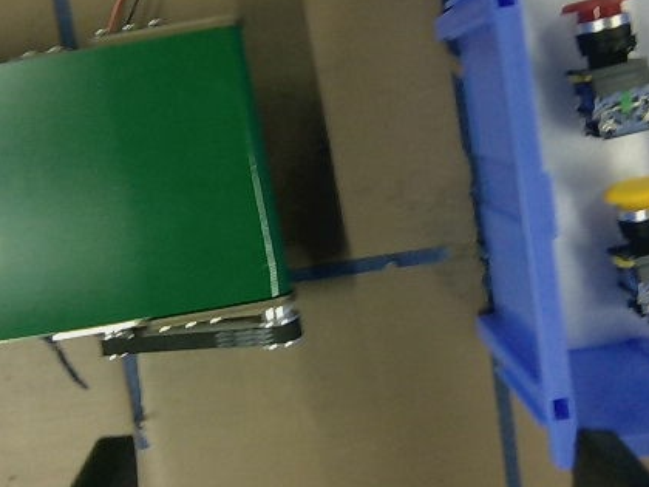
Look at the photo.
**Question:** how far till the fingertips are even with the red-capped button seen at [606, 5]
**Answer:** The red-capped button seen at [606, 5] is 9 in ahead.

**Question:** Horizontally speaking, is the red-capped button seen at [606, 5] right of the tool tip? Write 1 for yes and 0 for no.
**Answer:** 1

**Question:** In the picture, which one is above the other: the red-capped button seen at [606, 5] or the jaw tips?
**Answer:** The red-capped button seen at [606, 5] appears above the jaw tips in the picture.

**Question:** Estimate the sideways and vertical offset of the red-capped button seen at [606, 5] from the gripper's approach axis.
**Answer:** The in-plane displacement from the gripper axis to the red-capped button seen at [606, 5] amounts to 6 in right and 5 in up.

